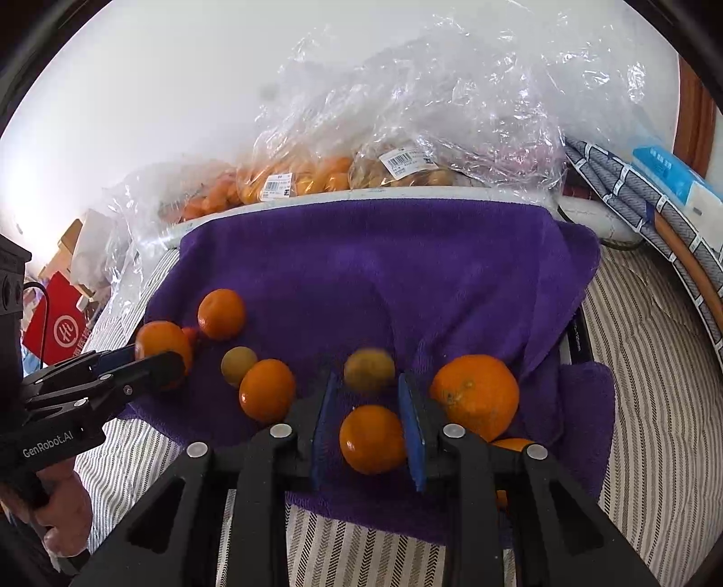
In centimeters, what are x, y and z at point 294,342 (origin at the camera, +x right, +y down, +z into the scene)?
(-4.7, 2.4, 18.0)

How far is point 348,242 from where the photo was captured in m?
0.228

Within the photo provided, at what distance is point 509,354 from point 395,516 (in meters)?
0.101

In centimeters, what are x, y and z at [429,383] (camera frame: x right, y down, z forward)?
(3.2, 3.9, 13.8)

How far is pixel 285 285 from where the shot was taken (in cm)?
21.7

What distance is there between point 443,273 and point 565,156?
14.9 centimetres

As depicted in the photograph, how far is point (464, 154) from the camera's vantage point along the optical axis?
0.692ft

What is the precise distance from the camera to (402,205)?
207 mm

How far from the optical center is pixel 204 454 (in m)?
0.063

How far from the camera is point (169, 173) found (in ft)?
0.938

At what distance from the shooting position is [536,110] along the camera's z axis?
151mm

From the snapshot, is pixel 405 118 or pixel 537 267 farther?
pixel 405 118

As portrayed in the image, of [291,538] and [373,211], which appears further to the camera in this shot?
[373,211]

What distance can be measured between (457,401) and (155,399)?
20.1cm

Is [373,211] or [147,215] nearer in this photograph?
[373,211]

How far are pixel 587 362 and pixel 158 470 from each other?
0.279 m

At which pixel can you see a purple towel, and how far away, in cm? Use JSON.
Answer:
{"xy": [384, 271], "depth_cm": 19.7}

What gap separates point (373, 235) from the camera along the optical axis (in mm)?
221
